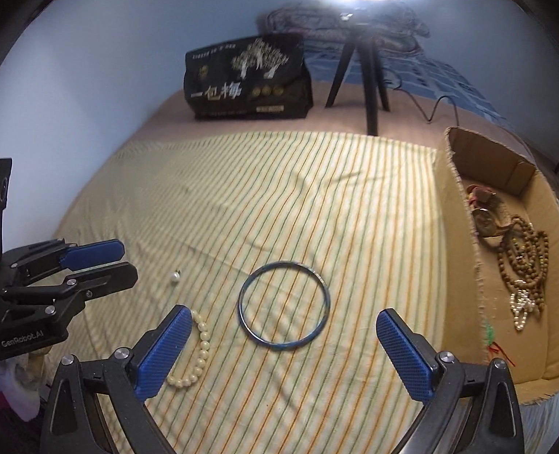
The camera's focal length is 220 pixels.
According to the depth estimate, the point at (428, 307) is 0.14 metres from the camera.
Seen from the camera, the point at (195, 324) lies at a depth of 0.16 metres.
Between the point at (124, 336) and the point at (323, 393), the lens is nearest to the point at (323, 393).
